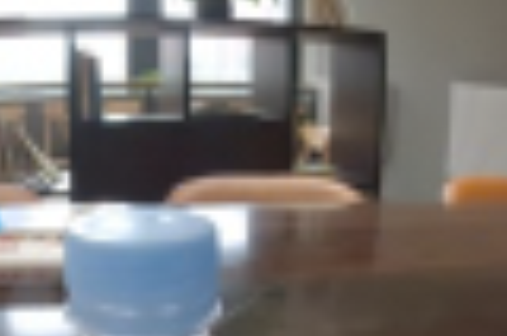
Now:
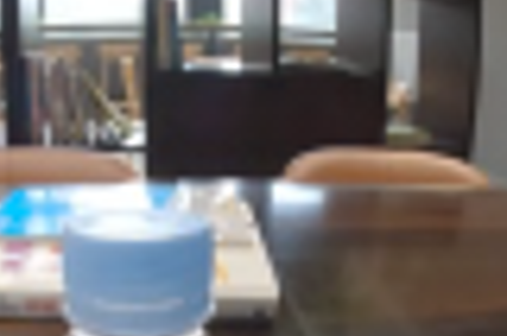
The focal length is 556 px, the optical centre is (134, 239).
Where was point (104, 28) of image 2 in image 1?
[37, 87]
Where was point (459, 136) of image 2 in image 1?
[368, 170]
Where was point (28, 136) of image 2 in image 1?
out of view
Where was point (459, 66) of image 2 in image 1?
[366, 105]
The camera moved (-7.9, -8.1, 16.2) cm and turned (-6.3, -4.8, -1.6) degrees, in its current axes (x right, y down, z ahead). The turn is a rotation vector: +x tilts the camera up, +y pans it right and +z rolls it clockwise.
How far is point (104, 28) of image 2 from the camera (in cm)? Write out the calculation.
Same point in image 1: (37, 87)
Lens distortion: too large to triangulate
Estimated depth: about 516.9 cm
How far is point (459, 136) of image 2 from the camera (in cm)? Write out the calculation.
Same point in image 1: (368, 170)
Lens distortion: too large to triangulate
Estimated depth: about 167.7 cm
